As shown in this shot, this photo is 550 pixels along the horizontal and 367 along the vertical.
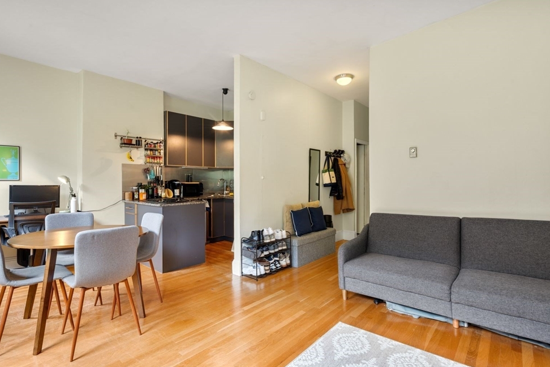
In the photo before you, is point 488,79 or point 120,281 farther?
point 488,79

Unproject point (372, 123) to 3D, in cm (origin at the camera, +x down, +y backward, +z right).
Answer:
(-76, -345, 123)

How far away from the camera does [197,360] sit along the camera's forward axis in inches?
74.8

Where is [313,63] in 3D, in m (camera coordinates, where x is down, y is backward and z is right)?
(-1.72, -3.96, 0.55)

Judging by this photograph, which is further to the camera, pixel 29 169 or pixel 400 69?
pixel 29 169

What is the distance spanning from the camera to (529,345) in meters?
1.98

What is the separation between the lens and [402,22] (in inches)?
117

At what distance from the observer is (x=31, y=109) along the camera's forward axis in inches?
157

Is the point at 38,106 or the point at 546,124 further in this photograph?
the point at 38,106

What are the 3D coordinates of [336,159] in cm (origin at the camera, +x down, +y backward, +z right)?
(-47, -538, 120)

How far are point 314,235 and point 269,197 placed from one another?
0.93 m

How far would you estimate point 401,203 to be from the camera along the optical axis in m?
3.23

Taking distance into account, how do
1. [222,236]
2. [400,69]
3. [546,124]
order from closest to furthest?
[546,124] < [400,69] < [222,236]

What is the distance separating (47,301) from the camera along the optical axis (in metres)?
2.07

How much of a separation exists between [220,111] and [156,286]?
4738mm

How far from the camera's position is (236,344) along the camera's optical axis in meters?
2.09

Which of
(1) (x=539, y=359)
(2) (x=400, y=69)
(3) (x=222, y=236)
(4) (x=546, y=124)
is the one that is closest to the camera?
(1) (x=539, y=359)

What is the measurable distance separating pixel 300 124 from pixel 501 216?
301 cm

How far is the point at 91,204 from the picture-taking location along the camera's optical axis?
429 cm

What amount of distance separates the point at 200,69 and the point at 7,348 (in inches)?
147

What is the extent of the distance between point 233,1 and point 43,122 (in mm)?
3422

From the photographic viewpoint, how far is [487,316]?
204 cm

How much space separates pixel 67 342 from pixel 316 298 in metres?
2.15
